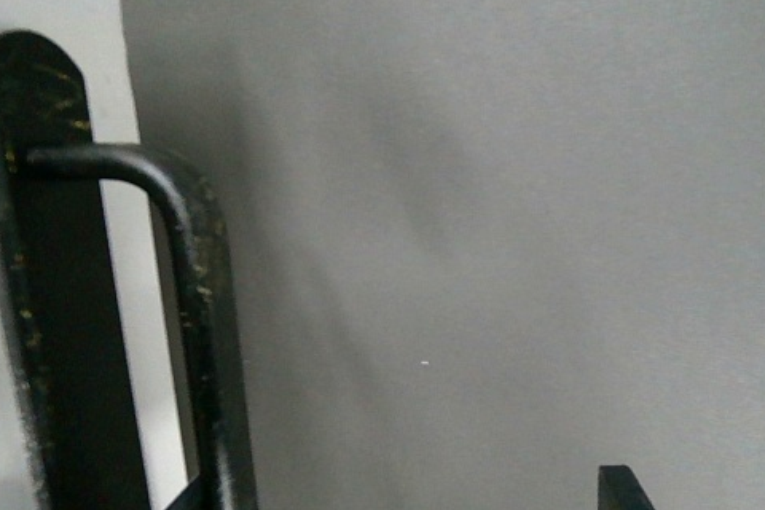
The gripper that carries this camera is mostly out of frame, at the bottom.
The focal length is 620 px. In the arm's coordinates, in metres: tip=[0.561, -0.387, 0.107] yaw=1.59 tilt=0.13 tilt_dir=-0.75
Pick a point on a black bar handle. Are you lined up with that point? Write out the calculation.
Black bar handle: pixel (206, 349)
Spot straight below the gripper: (460, 364)
Gap right in the image ~ -0.034 m
Gap up in the image ~ 0.056 m
Image right, in the arm's axes = (cos(yaw), sin(yaw)) = (cos(1.59), sin(1.59)) = (-0.019, 1.000)
Image up, in the arm's axes = (-sin(yaw), cos(yaw)) = (-1.000, -0.019)
Move = gap right * image right + gap up * image up = -0.034 * (-0.019, 1.000) + 0.056 * (-1.000, -0.019) = (-0.055, -0.035) m
Goal = tip + move = (0.561, -0.387) + (-0.055, -0.035) = (0.506, -0.422) m
Length of the move = sqrt((-0.055)**2 + (-0.035)**2) = 0.065 m
Lined up (within 0.02 m)? 0.065 >= 0.02, so no
